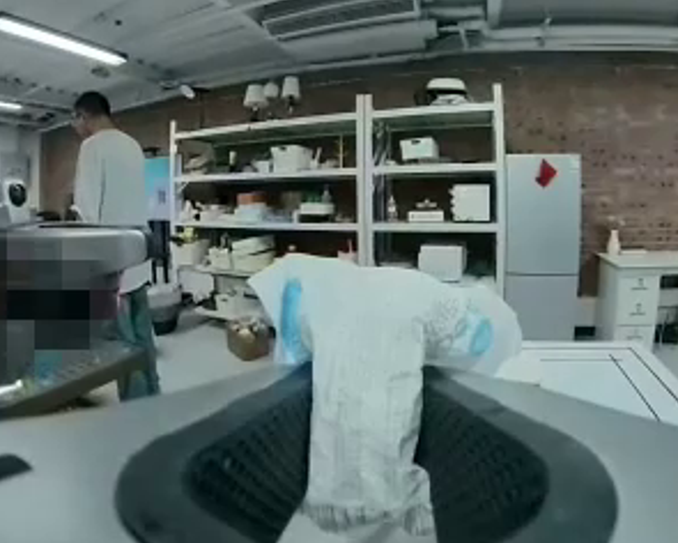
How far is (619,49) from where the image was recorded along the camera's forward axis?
1953 mm

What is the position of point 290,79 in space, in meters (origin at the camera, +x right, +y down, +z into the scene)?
(-0.437, -1.600, 2.640)

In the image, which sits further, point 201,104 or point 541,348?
point 201,104

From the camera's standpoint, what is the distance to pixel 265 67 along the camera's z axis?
3177 mm

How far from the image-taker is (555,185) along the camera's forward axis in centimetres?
205.3

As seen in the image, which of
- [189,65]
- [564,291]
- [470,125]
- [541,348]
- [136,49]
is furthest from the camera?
[189,65]

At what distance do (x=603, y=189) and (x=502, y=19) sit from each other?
1801 millimetres

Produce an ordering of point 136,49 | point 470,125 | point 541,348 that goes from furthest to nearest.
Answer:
point 136,49 > point 470,125 > point 541,348

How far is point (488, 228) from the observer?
7.321 ft

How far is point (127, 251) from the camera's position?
0.21m

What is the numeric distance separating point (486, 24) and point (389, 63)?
101.6cm

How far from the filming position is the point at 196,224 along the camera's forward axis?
317.8 cm

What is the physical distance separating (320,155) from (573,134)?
226.1 cm

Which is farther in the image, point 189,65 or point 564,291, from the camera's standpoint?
point 189,65

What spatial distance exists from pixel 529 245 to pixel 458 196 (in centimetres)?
61.2

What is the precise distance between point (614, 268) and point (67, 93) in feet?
23.44

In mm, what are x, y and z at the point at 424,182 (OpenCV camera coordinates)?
(754, -777, 2945)

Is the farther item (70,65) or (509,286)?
(70,65)

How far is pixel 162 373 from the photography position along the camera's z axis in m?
2.51

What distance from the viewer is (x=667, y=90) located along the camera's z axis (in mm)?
1987

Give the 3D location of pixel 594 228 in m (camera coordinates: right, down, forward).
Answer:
(2.194, -0.294, 2.532)

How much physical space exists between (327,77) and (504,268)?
2.48 m

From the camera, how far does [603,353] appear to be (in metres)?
0.83
